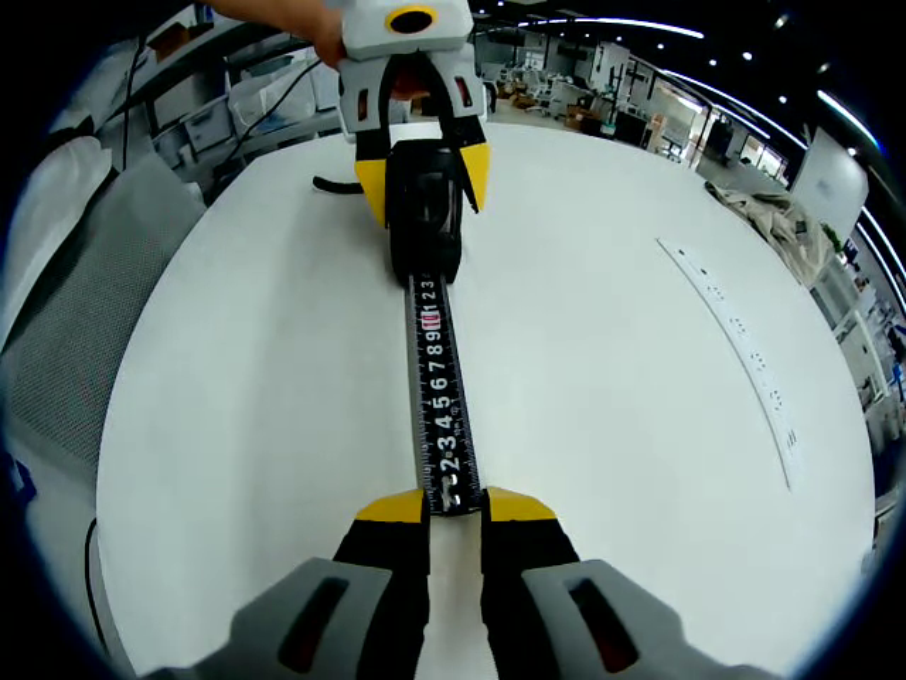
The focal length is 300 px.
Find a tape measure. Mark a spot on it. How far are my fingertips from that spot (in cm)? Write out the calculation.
Where the fingertips would meet: pixel (467, 486), depth ≈ 12.5 cm
Tape measure: pixel (450, 482), depth ≈ 11.7 cm
Ahead = object depth − fingertip depth = 11.7 − 12.5 = -0.8 cm
Right of the fingertips ≈ -0.7 cm
Down from the fingertips ≈ -0.6 cm
Total distance = √(ahead² + right² + down²) = √((-0.8)² + (-0.7)² + (-0.6)²) = 1.2 cm
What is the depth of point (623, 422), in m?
0.149
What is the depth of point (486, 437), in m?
0.143
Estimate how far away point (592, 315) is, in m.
0.193
